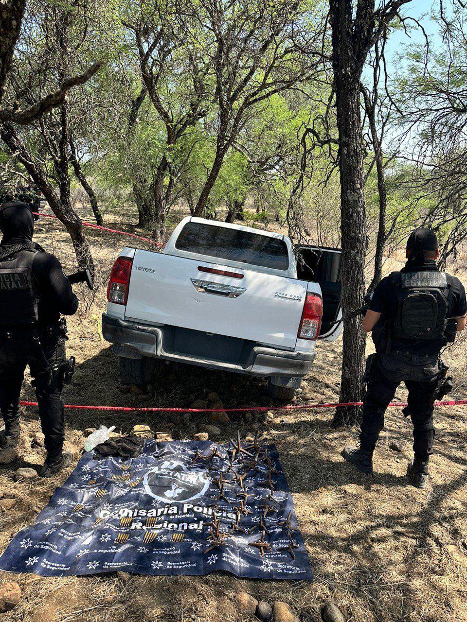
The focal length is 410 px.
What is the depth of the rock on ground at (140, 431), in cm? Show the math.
Endpoints: (131, 430), (154, 435)
True size ≈ 21.5 cm
Apparent size = √((154 - 131)² + (435 - 430)²) = 24 px
Depth = focal length × true size / apparent size = 410 × 21.5 / 24 = 367.3 cm
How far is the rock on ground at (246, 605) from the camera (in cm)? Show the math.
Endpoints: (246, 593), (246, 615)
True size ≈ 11.3 cm
Apparent size = 615 - 593 = 22 px
Depth = focal length × true size / apparent size = 410 × 11.3 / 22 = 210.6 cm
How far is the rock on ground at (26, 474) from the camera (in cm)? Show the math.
Endpoints: (14, 475), (37, 473)
True size ≈ 17.1 cm
Apparent size = √((37 - 14)² + (475 - 473)²) = 23 px
Depth = focal length × true size / apparent size = 410 × 17.1 / 23 = 304.8 cm
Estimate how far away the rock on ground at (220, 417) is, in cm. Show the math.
Endpoints: (210, 418), (229, 418)
True size ≈ 18.9 cm
Apparent size = 229 - 210 = 19 px
Depth = focal length × true size / apparent size = 410 × 18.9 / 19 = 407.8 cm
